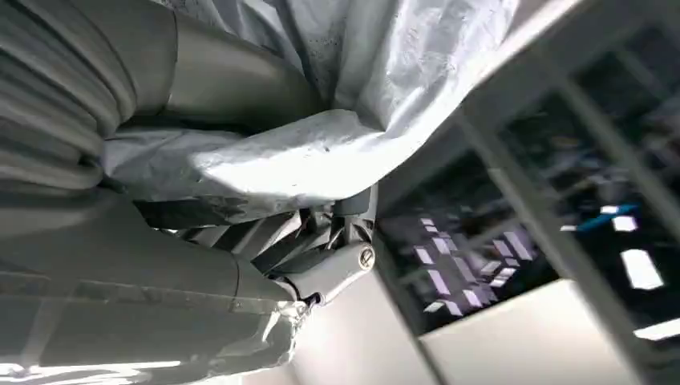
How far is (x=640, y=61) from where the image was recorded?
6.694 ft

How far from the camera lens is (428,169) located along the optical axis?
9.350ft

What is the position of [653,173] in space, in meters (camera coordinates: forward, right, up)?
(2.032, 1.853, 0.124)

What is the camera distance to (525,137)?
2438 millimetres

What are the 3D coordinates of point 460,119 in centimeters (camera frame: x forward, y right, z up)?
(256.1, 88.5, 55.2)

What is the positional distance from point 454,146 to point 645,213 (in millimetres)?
1249

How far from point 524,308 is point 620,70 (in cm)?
165.1

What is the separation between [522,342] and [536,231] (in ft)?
2.66

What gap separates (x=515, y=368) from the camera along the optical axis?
248.1 cm

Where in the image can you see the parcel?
(321, 151)

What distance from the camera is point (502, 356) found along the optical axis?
253.1 centimetres

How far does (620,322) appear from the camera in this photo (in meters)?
2.18

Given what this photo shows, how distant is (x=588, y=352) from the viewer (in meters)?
2.22

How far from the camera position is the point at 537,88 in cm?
235.4

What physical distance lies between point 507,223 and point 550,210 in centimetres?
28.7
